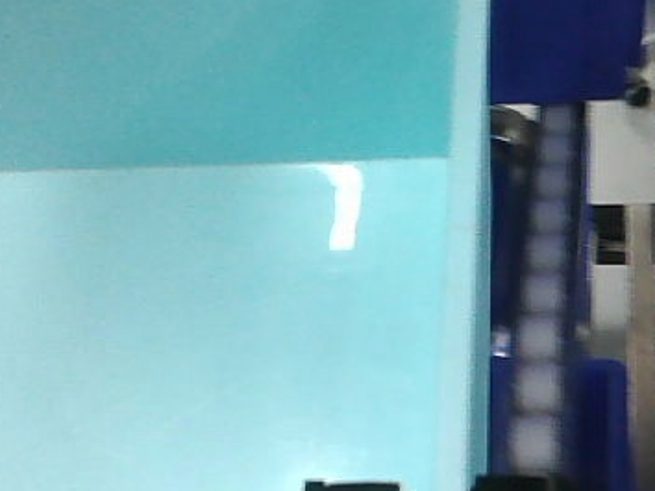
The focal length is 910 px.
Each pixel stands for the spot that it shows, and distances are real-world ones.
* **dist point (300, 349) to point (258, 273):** 2.3 cm
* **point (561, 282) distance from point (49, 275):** 36.2 cm
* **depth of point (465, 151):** 15.2 cm
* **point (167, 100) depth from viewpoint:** 24.1 cm
